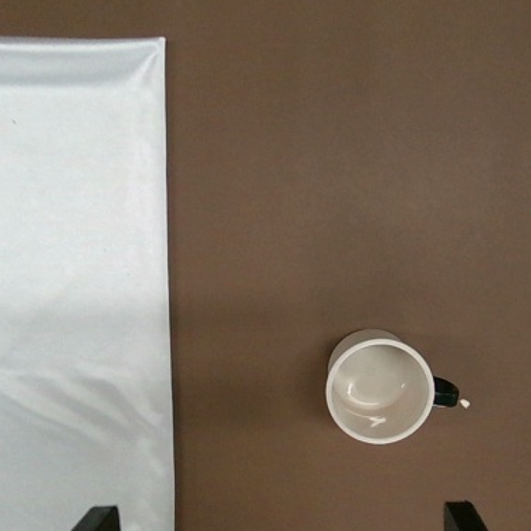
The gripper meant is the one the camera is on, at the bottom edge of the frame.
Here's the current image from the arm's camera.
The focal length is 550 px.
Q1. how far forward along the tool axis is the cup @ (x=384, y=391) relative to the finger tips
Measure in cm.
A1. 39.2 centimetres

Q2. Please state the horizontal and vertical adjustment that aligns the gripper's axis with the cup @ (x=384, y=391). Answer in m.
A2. 0.080 metres to the right, 0.067 metres down

